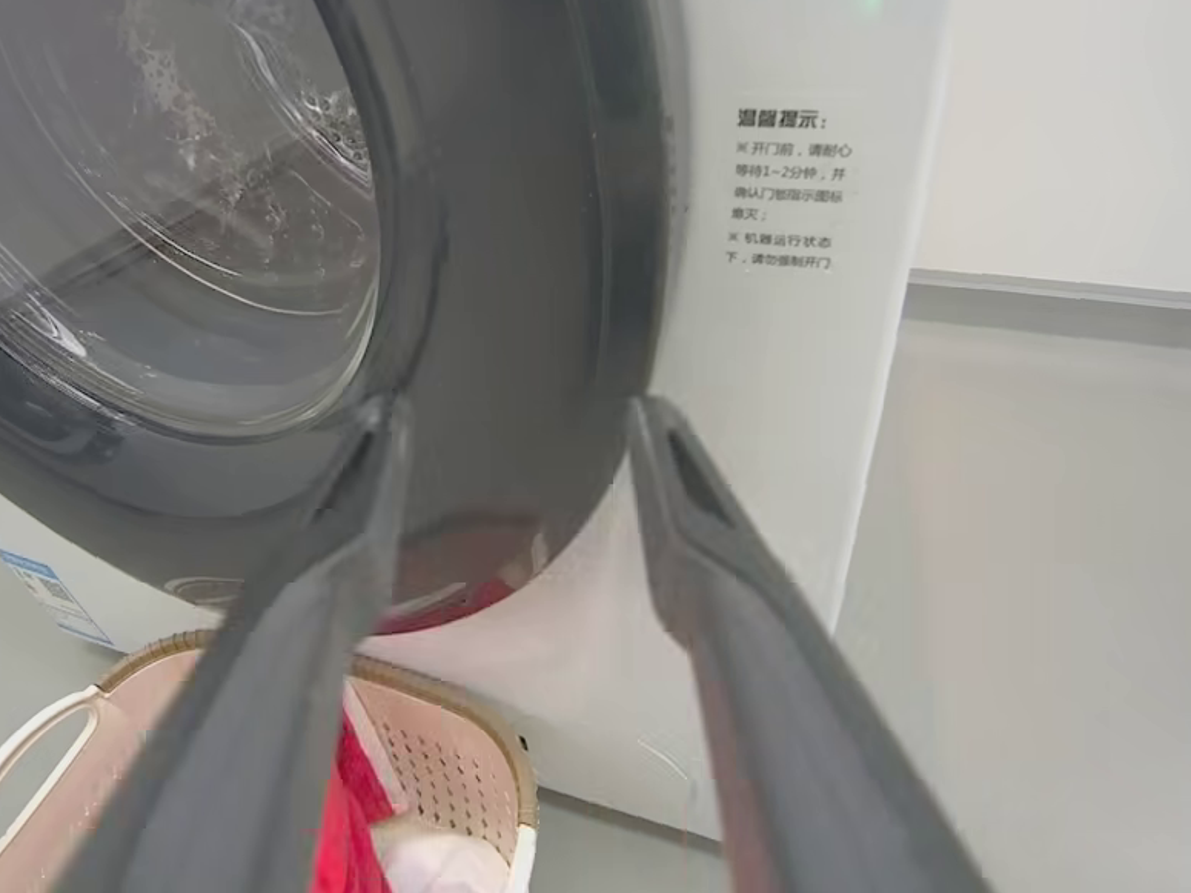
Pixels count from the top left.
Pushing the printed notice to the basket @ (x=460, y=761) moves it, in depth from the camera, farther
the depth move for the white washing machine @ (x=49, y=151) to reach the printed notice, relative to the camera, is closer
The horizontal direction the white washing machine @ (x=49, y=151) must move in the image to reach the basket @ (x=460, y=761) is right.
